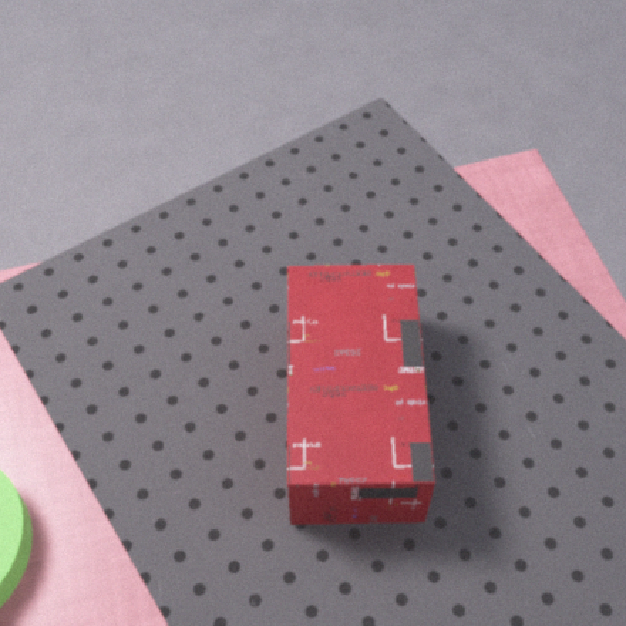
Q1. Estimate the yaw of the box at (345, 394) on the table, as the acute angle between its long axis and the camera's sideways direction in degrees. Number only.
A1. 89

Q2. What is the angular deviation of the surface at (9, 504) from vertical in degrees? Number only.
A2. 90

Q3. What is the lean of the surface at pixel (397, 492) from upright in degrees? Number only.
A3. 0

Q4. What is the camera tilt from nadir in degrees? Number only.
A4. 33

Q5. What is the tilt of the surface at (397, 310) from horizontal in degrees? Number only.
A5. 0

